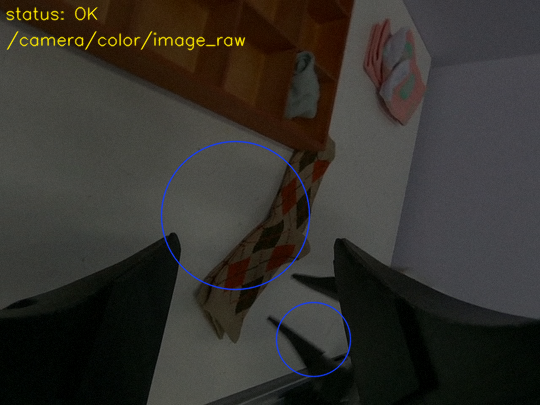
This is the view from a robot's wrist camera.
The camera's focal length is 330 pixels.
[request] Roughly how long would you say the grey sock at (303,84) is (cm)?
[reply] About 7.1 centimetres
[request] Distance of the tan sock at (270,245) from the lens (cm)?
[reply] About 40.9 centimetres
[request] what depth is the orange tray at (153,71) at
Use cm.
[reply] About 25.5 centimetres
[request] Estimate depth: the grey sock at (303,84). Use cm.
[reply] About 35.2 centimetres
